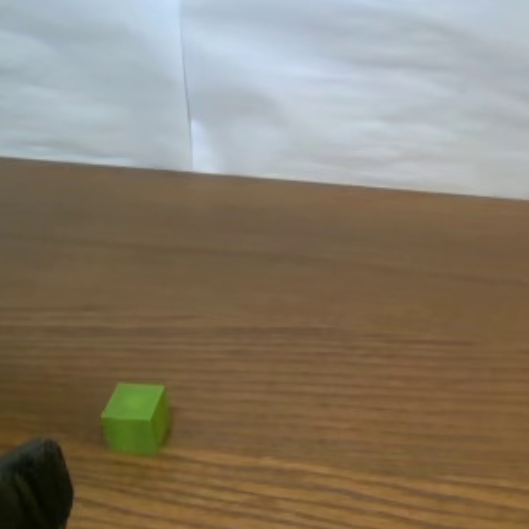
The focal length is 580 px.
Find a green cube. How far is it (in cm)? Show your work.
Location: (137, 416)
Endpoints: (135, 384), (135, 453)
Span in the image = 453 - 384 = 69 px
Physical span ~ 3.7 cm
Depth = focal length * physical span / span in the image = 580 * 3.7 / 69 = 31.1 cm
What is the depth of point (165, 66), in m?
0.58
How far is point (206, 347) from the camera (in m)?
0.40
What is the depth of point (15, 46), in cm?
59.0
